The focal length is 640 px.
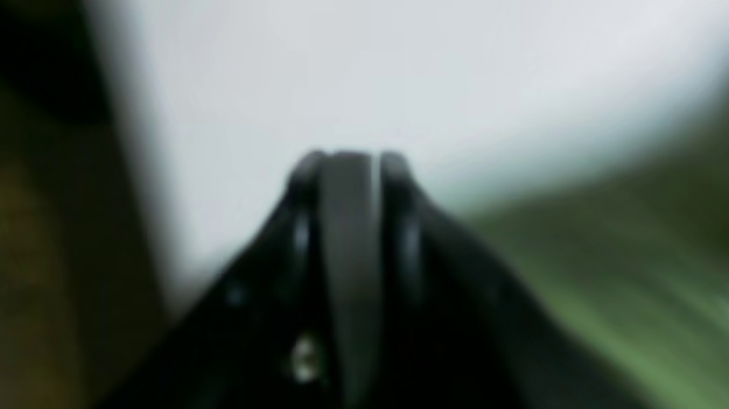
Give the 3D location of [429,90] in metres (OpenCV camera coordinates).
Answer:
(0.015, -0.026, 0.147)

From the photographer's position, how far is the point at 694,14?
0.144m

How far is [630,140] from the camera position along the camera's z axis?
0.463 feet

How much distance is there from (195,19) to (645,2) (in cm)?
10.5

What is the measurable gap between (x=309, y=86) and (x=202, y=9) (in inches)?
1.34

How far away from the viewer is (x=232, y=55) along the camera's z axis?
156 mm

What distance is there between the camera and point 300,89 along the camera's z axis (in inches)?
5.96

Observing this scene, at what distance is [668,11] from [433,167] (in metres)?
0.063

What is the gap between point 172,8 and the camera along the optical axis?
0.160 m

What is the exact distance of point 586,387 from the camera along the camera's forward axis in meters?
0.064

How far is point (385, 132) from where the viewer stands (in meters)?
0.147

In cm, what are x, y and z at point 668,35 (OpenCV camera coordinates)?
(6.8, -3.7, 14.3)

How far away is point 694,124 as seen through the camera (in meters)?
0.141

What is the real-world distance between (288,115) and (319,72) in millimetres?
12

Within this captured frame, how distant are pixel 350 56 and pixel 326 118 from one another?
16mm

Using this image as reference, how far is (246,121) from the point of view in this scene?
0.497ft

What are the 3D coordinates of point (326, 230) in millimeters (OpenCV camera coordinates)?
(-6, 4, 94)

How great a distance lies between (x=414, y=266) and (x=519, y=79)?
0.071m
